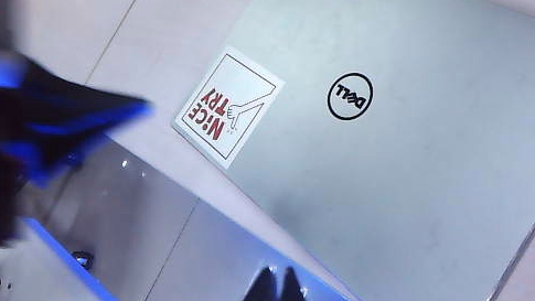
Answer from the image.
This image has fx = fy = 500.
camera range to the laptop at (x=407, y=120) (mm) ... 373
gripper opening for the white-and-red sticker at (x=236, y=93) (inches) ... 3.7
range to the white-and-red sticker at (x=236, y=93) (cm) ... 46.2
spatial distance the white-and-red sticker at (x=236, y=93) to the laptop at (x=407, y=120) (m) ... 0.170
